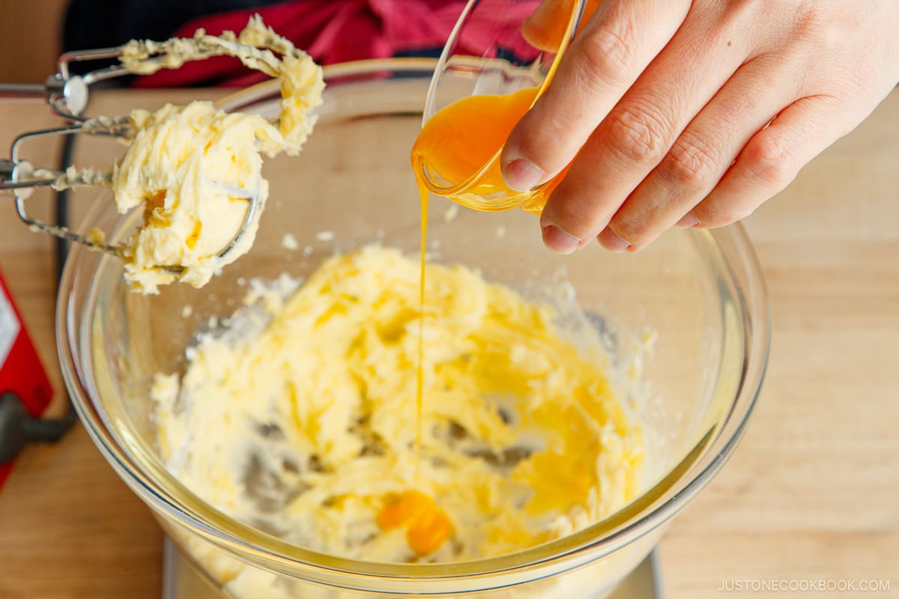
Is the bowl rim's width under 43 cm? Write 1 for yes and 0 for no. 1
